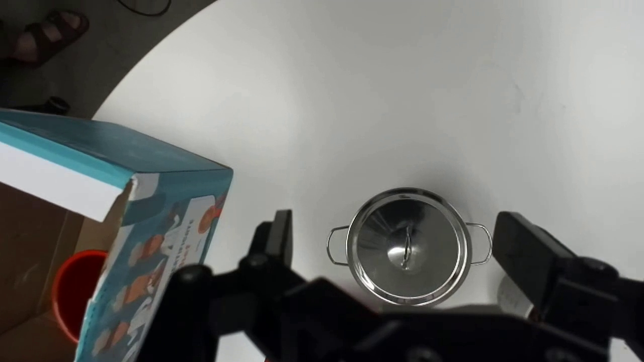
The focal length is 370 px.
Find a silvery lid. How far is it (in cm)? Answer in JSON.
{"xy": [387, 271], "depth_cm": 31.7}
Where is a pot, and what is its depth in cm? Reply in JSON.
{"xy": [410, 248], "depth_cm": 31.2}
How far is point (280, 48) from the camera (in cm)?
37.8
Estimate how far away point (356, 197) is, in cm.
37.4
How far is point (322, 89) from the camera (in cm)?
37.4
